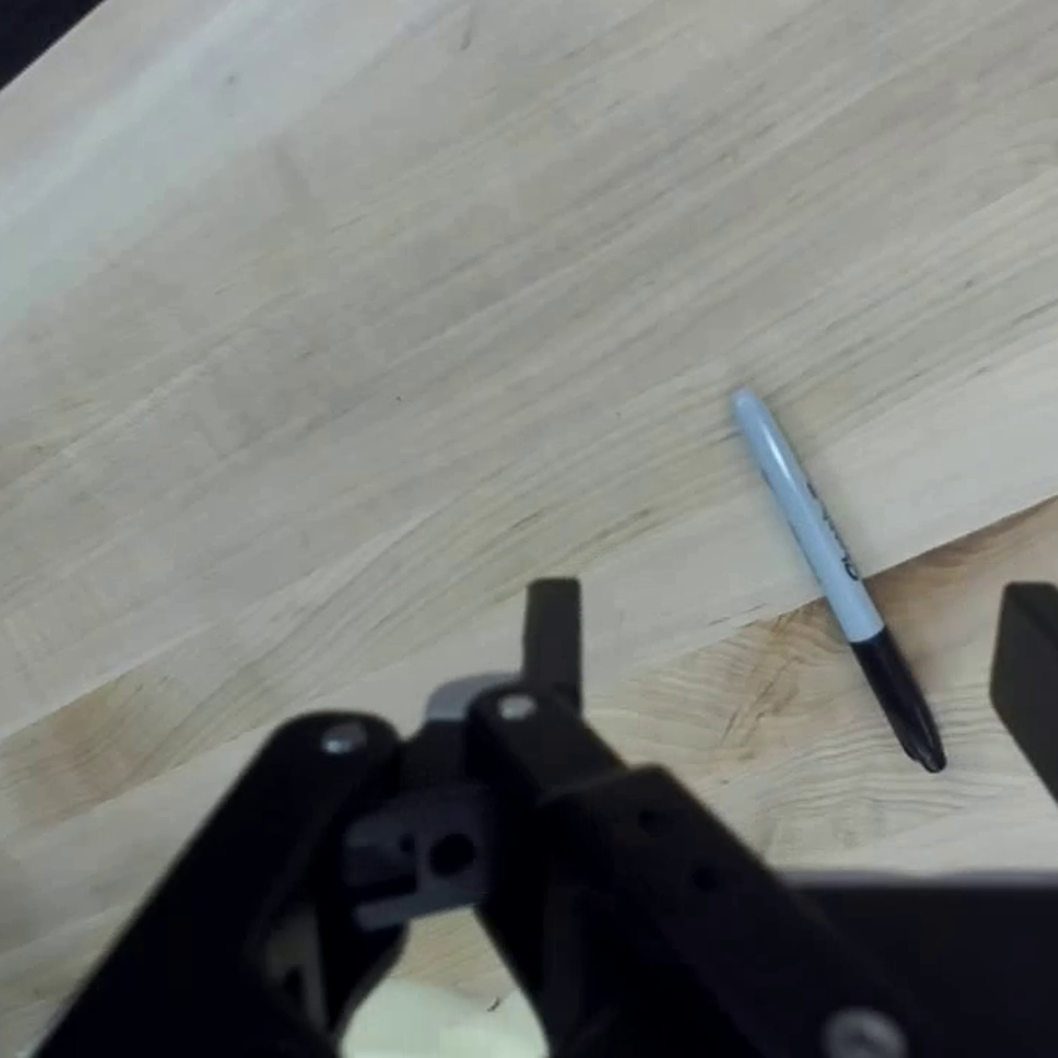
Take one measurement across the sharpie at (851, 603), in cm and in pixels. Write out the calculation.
Actual span ≈ 13.9 cm
Opposite edges: (739, 388), (939, 771)
Span in the image = sqrt((939 - 739)^2 + (771 - 388)^2) = 432 px
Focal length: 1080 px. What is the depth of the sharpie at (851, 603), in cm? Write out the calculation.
Distance from the camera = focal length * actual span / span in the image = 1080 * 13.9 / 432 = 34.8 cm
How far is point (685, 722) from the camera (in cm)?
36.9
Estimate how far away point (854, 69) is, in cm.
29.9
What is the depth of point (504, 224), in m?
0.34
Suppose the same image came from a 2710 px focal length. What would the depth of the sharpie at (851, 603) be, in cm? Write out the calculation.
Distance from the camera = focal length * actual span / span in the image = 2710 * 13.9 / 432 = 87.2 cm
